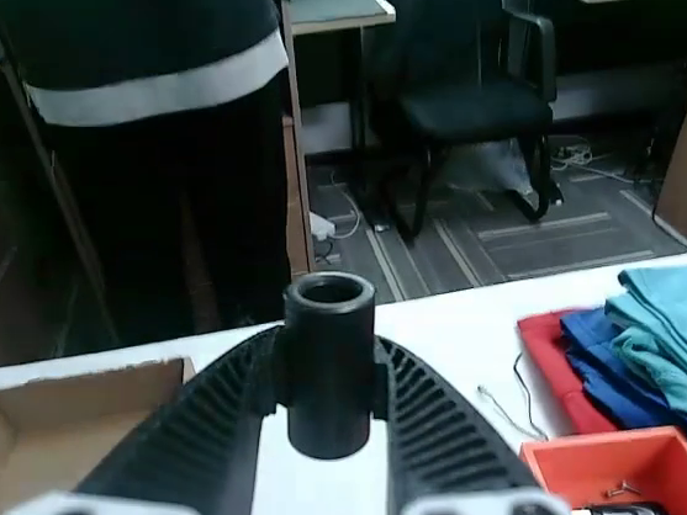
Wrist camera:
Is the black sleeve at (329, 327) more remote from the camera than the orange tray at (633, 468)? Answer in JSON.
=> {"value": false}
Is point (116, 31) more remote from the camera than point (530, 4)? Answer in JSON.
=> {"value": false}
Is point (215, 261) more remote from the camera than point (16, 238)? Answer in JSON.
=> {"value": false}
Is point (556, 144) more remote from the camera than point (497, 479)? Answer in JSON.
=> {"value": true}
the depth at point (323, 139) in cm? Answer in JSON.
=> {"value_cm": 194.4}
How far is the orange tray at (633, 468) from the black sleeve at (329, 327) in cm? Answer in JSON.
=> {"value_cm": 31.9}
